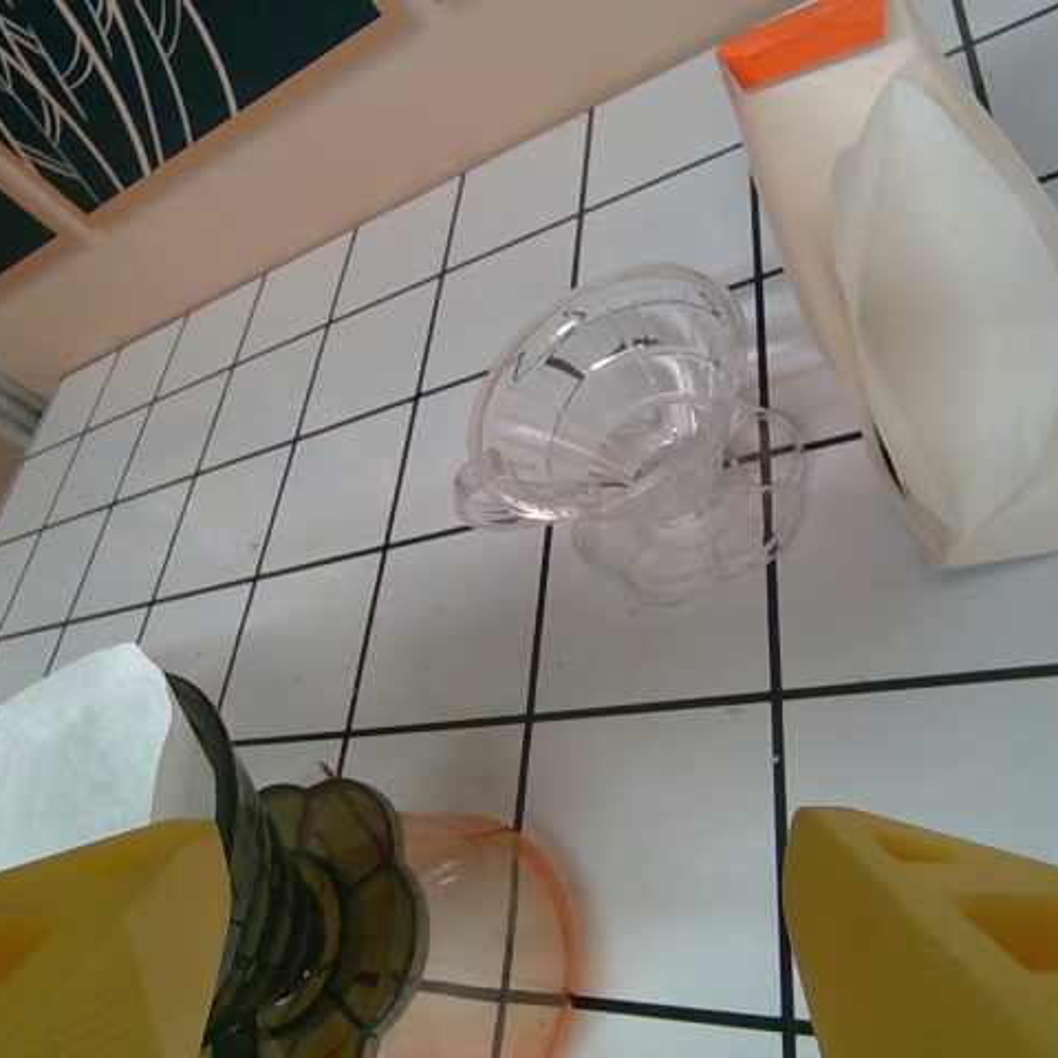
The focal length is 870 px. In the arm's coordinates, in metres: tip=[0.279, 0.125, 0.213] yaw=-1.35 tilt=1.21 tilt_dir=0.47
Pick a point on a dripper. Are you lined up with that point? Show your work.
Dripper: at (318, 893)
Where the gripper would land if it went straight down: below the image
Offset right in the image: about -0.132 m
Offset up in the image: about 0.043 m
Image right, in the arm's axes = (cos(yaw), sin(yaw)) = (cos(-1.35), sin(-1.35)) = (0.219, -0.976)
Image up, in the arm's axes = (-sin(yaw), cos(yaw)) = (0.976, 0.219)
Move = offset right * image right + offset up * image up = -0.132 * (0.219, -0.976) + 0.043 * (0.976, 0.219) = (0.013, 0.138) m
New position = tip + move = (0.279, 0.125) + (0.013, 0.138) = (0.292, 0.263) m
Length of the move = sqrt(0.013^2 + 0.138^2) = 0.139 m
Lined up (within 0.02 m)? 0.139 >= 0.02, so no
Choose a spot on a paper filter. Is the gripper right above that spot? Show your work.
Paper filter: at (45, 761)
Where the gripper would land if it went straight down: below the image
Offset right in the image: about -0.157 m
Offset up in the image: about 0.061 m
Image right, in the arm's axes = (cos(yaw), sin(yaw)) = (cos(-1.35), sin(-1.35)) = (0.219, -0.976)
Image up, in the arm's axes = (-sin(yaw), cos(yaw)) = (0.976, 0.219)
Move = offset right * image right + offset up * image up = -0.157 * (0.219, -0.976) + 0.061 * (0.976, 0.219) = (0.025, 0.167) m
New position = tip + move = (0.279, 0.125) + (0.025, 0.167) = (0.304, 0.292) m
Length of the move = sqrt(0.025^2 + 0.167^2) = 0.169 m
Lined up (within 0.02 m)? 0.169 >= 0.02, so no
